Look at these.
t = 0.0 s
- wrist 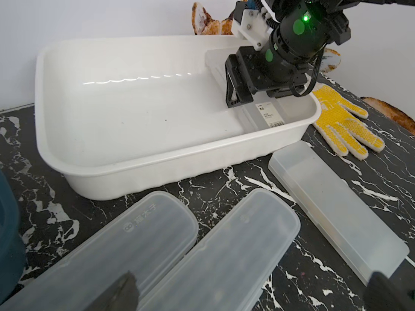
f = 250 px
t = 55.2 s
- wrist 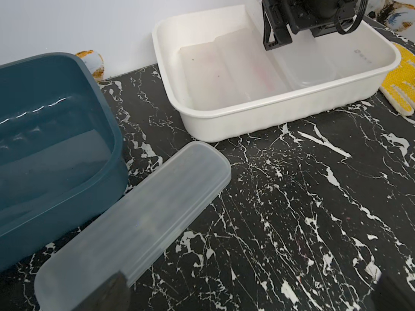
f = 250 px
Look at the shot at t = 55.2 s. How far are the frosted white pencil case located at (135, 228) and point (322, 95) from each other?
Around 278 millimetres.
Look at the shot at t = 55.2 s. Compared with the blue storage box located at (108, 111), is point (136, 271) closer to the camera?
Yes.
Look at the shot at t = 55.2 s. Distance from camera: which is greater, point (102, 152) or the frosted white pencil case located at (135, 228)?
Point (102, 152).
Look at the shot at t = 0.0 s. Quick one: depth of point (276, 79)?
Around 307 millimetres.
